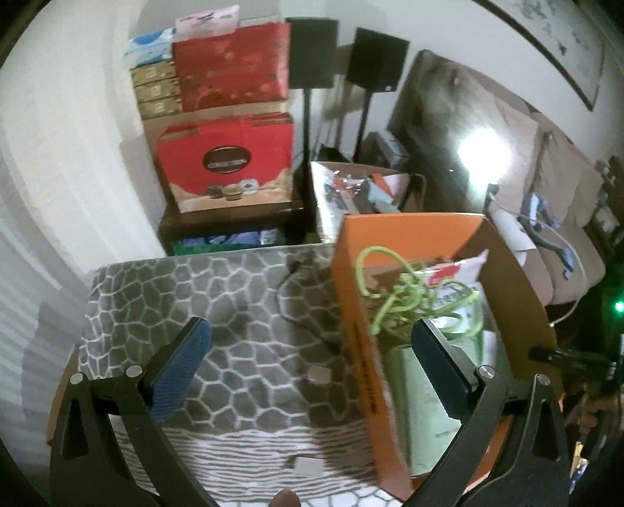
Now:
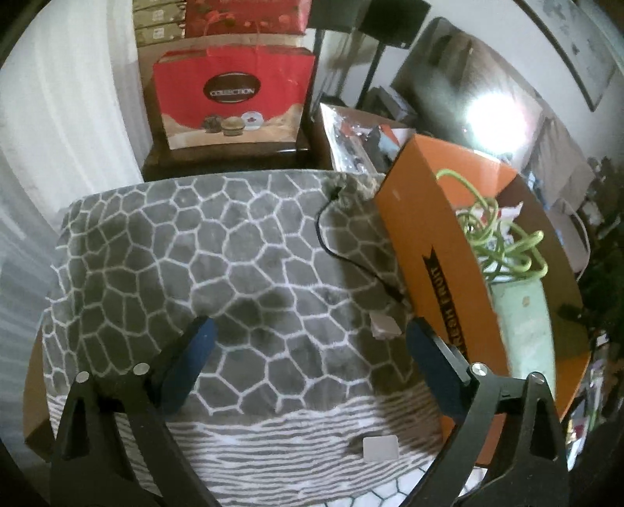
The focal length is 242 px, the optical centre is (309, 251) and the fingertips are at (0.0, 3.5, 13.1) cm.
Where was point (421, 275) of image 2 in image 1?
[353, 337]
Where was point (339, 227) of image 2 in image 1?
[294, 297]
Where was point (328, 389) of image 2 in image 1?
[273, 418]
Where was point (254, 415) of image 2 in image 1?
[220, 429]
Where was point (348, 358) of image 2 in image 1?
[291, 397]
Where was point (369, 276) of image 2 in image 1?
[315, 336]
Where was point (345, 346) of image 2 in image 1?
[289, 388]
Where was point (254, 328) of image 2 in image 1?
[224, 370]
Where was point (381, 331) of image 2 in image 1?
[315, 381]
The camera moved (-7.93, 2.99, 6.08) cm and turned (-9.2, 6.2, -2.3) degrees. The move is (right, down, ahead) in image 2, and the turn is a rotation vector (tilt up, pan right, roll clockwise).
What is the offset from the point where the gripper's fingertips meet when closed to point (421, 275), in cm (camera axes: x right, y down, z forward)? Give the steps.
In image 1: (353, 337)
Lens distortion: too large to triangulate
Depth ~ 18.9 cm
Right of the camera ~ 9.5 cm
Down from the camera ~ 2.0 cm
From the fingertips = (right, down, depth) - fingertips = (9.5, 2.0, 18.9) - (0.0, 3.5, 13.1) = (9.5, -1.5, 5.8) cm
If I closed now, would that point be between the fingertips? no
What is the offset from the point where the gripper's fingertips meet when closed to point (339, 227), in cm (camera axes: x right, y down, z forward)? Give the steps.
In image 1: (294, 297)
Lens distortion: small
With the camera's turn undone = (294, 297) rotated by (9.2, -6.2, 2.3) degrees = (267, 257)
Shift in x = 267 - 339 = -72 px
Pixels from centre = 267 - 309 = -42 px
Depth = (focal length * move right - pixels from centre * move ahead) / shift = (242 * (-7.93) - (-42) * 6.08) / (-72) = (-1919.06 - (-255.36)) / (-72) = -1663.7 / (-72) = 23.1 cm
Right of the camera = (x - centre x) * depth / focal length = (339 - 309) * 23.1 / 242 = 2.9 cm
Down from the camera = (y - centre y) * depth / focal length = (227 - 251) * 23.1 / 242 = -2.3 cm
From the fingertips = (right, down, depth) - fingertips = (2.9, -2.3, 23.1) - (0.0, 3.5, 13.1) = (2.9, -5.8, 10.0) cm
If I closed now, would that point be between the fingertips? no
